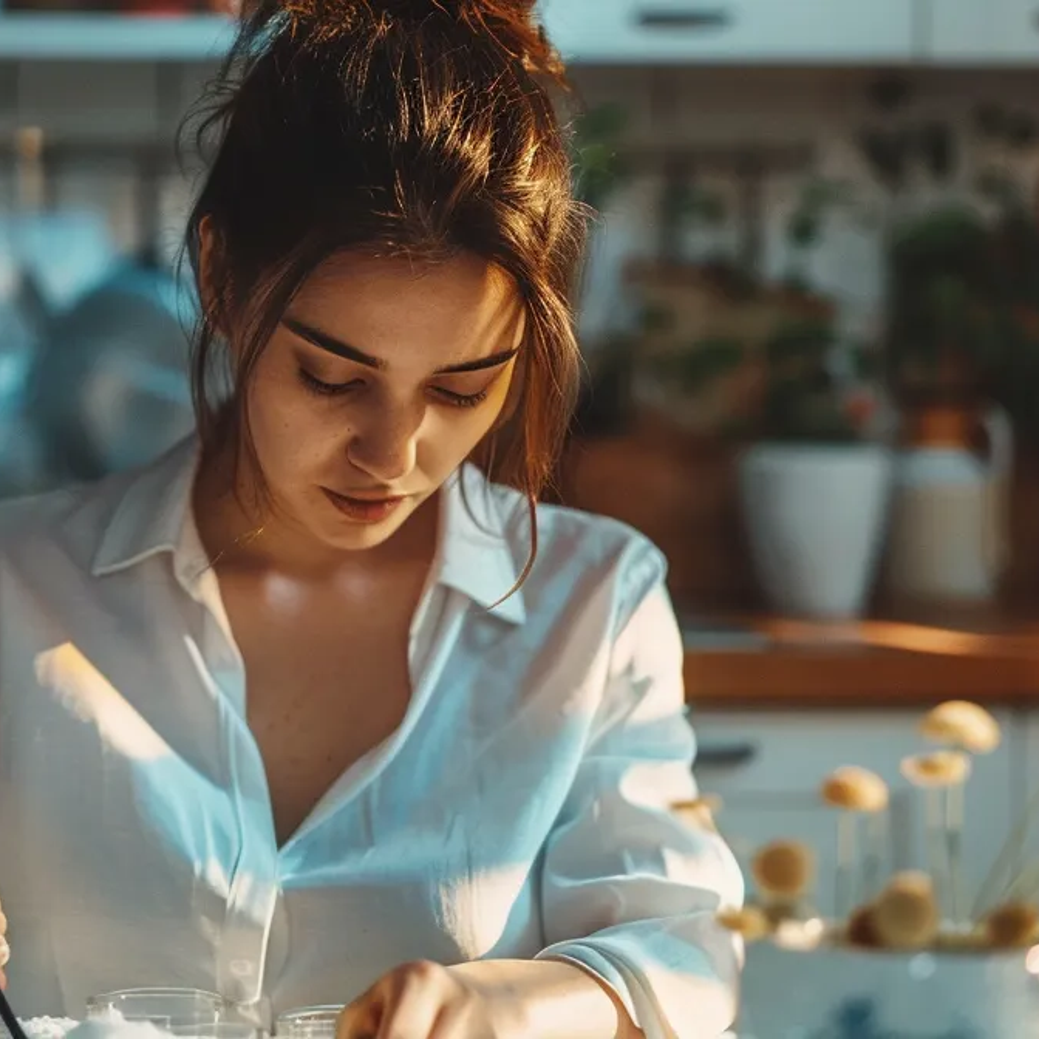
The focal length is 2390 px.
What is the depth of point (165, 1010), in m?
1.009
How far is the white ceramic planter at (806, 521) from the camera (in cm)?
266.6
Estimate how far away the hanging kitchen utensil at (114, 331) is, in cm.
282.2
